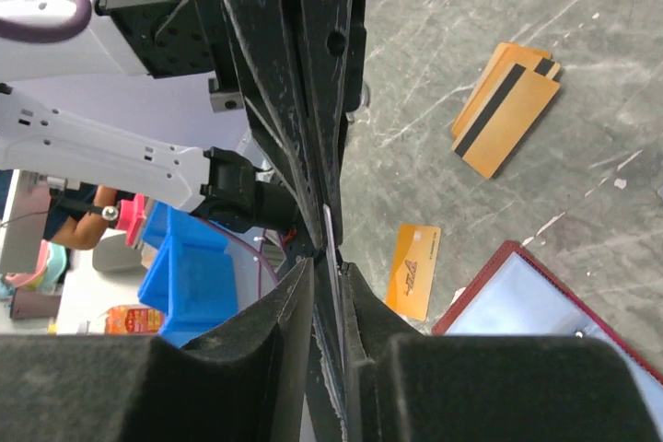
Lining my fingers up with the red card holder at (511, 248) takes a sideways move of 13.2 cm to the right.
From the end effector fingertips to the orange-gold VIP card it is 24.4 cm.
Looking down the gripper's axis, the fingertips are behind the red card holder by 9.4 cm.
